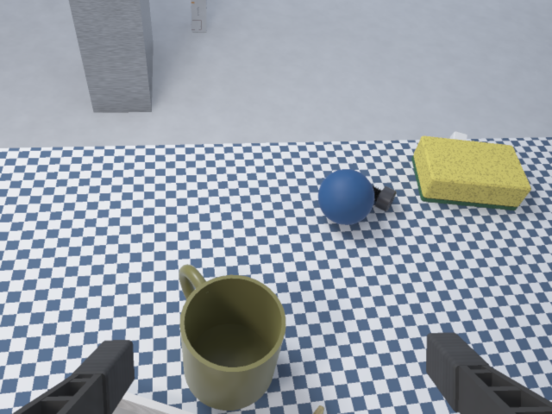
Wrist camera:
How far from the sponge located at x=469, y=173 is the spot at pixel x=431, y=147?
5.0 cm

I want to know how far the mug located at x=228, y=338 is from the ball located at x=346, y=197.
17.0 cm

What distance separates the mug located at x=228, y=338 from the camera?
39.6 cm

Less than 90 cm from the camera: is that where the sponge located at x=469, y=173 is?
Yes

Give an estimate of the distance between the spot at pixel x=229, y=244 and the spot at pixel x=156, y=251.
6.9 cm

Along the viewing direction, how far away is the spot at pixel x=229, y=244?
46.3 cm

